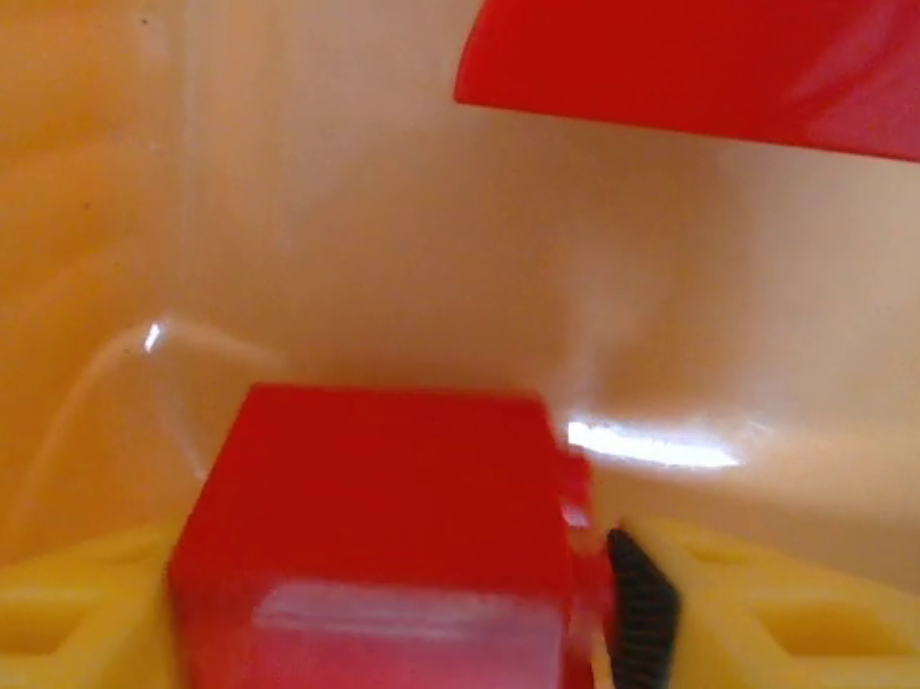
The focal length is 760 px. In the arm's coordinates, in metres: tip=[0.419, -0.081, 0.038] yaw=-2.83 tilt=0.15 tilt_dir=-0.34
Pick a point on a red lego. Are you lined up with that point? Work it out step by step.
Red lego: pixel (373, 570)
Spot straight below the gripper: (415, 549)
Error right in the image ~ -0.001 m
Error up in the image ~ 0.014 m (measured in the arm's xy plane; from this camera angle, the point appears below the landing spot)
Image right, in the arm's axes = (cos(yaw), sin(yaw)) = (cos(-2.83), sin(-2.83)) = (-0.952, -0.307)
Image up, in the arm's axes = (-sin(yaw), cos(yaw)) = (0.307, -0.952)
Move = error right * image right + error up * image up = -0.001 * (-0.952, -0.307) + 0.014 * (0.307, -0.952) = (0.005, -0.013) m
New position = tip + move = (0.419, -0.081) + (0.005, -0.013) = (0.424, -0.094) m
Distance to move = sqrt(0.005**2 + (-0.013)**2) = 0.014 m
Lined up (within 0.02 m)? 0.014 < 0.02, so yes
